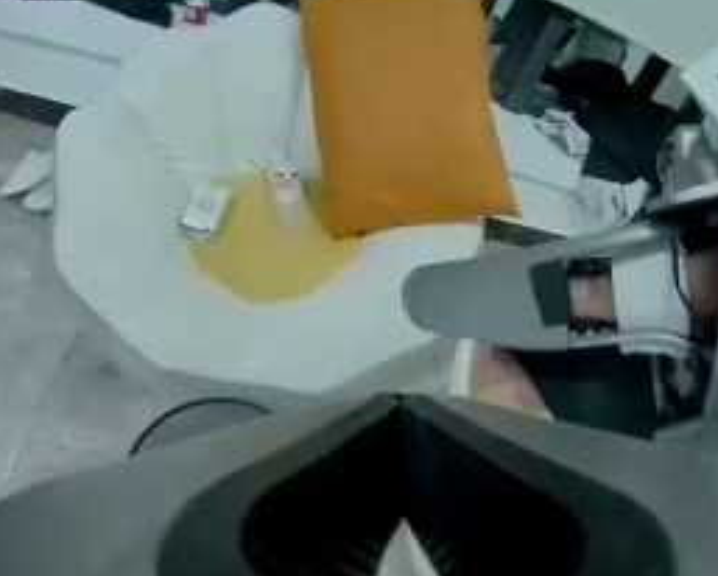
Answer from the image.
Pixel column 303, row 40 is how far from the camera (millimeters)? Somewhere near 776 millimeters.
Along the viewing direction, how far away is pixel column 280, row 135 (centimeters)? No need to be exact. Estimated at 91 centimeters.
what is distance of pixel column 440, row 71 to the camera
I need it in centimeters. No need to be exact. I'd say 70 centimeters.
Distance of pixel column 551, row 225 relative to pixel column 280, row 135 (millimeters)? About 996 millimeters.
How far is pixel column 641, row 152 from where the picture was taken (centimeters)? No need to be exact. About 112 centimeters from the camera.
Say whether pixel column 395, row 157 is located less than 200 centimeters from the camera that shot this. yes
